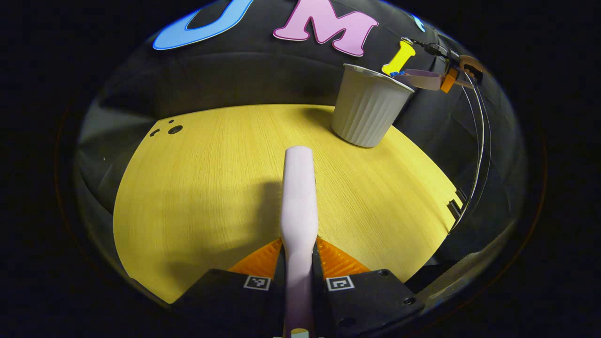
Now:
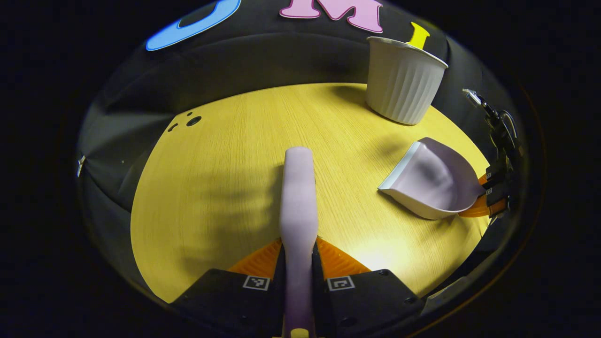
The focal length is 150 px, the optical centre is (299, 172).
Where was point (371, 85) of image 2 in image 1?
[337, 109]
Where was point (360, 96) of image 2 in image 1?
[327, 119]
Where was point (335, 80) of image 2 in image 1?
[307, 102]
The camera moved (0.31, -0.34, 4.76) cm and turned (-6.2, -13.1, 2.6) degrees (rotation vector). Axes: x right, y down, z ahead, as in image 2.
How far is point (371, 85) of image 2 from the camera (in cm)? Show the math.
In image 1: (337, 109)
Lens distortion: too large to triangulate
Depth by eye ≈ 27.9 cm
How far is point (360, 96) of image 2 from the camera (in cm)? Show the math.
In image 1: (327, 119)
Lens distortion: too large to triangulate
Depth by eye ≈ 36.7 cm
